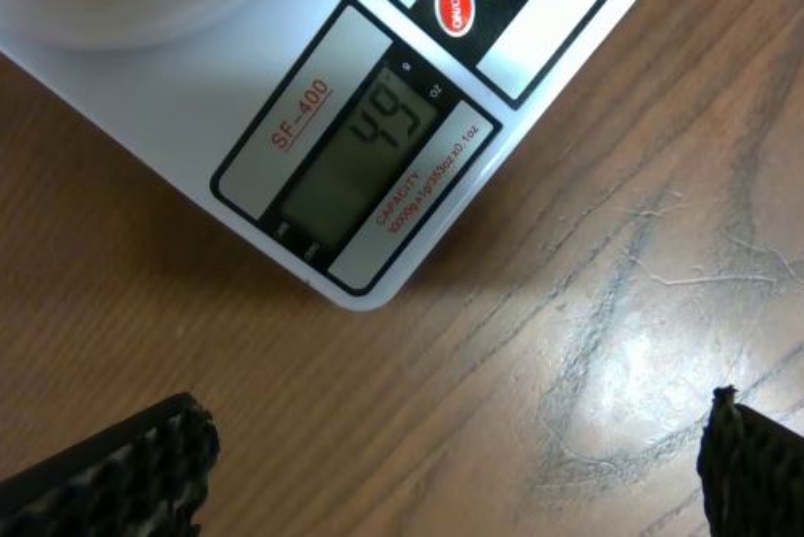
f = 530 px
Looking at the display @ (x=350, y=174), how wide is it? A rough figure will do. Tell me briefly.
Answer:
21 mm, roughly.
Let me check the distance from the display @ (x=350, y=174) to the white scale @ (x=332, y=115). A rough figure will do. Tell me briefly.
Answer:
Best guess: 17 mm.
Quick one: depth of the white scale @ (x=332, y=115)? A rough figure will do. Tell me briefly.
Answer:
Looks like 148 mm.
